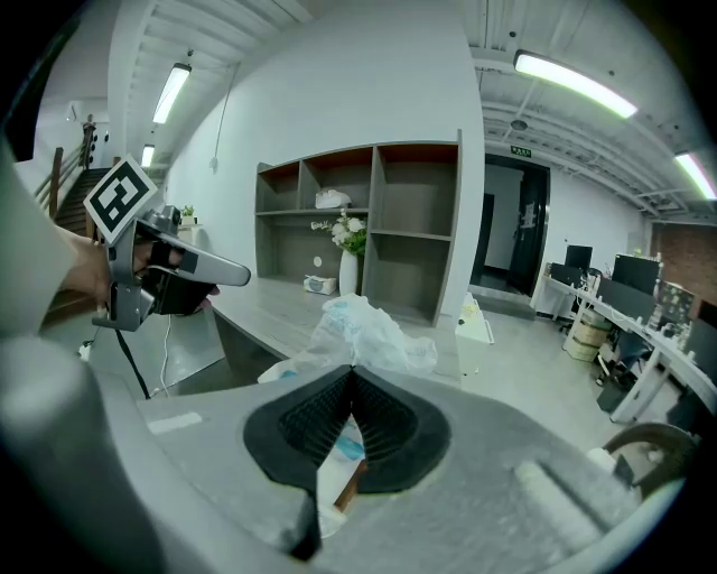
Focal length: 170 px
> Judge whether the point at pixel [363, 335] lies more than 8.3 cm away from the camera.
Yes.
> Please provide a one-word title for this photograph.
Workspace
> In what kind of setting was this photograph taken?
The photograph was taken indoors, in a room that resembles an office.
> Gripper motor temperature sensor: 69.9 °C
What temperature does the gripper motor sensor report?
The gripper motor sensor reports a temperature of 69.9 °C.
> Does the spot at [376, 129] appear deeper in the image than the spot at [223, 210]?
No.
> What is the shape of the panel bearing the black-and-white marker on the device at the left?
It is square.
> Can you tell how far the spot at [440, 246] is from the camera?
Estimated at 54.3 cm.
